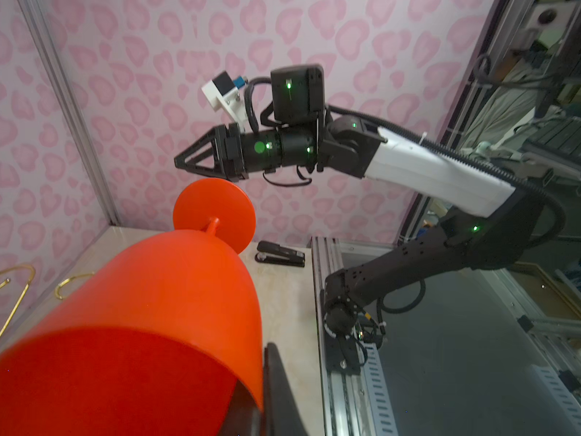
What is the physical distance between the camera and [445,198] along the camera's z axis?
349 mm

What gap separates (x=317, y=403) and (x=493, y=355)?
0.428 meters

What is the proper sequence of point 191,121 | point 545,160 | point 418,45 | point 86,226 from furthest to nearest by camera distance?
1. point 86,226
2. point 191,121
3. point 418,45
4. point 545,160

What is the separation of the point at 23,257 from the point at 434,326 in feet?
3.392

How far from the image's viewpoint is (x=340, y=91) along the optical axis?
2.039ft

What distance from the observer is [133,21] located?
530mm

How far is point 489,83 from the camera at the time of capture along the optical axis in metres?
0.561

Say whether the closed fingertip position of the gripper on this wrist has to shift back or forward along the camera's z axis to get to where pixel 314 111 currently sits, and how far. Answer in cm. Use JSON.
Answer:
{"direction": "forward", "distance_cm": 23.4}

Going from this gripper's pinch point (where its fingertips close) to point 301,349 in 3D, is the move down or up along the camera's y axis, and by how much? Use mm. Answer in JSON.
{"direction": "down", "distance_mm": 228}

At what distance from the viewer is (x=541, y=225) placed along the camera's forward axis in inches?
12.77

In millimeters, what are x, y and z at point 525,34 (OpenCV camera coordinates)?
(444, -328, 524)

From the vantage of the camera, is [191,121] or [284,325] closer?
[284,325]

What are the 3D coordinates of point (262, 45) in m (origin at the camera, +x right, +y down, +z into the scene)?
(-0.068, -0.378, 0.566)

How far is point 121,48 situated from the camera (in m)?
0.556

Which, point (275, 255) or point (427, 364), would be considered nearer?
point (427, 364)

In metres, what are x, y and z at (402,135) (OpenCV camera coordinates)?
(0.149, -0.104, 0.351)

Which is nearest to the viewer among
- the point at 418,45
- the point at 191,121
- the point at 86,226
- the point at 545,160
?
the point at 545,160

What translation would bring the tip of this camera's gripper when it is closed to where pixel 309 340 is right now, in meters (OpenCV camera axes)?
(0.051, 0.216, 0.482)

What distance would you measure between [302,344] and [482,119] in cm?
62.9

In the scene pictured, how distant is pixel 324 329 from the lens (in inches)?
23.25

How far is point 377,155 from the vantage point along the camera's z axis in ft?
1.086

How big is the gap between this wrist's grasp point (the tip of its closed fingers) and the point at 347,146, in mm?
282

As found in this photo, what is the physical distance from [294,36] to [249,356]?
0.647 meters

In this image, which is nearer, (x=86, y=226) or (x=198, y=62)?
(x=198, y=62)

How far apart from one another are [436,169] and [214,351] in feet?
1.146

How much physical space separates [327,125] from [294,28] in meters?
0.349

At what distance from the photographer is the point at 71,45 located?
0.546 m
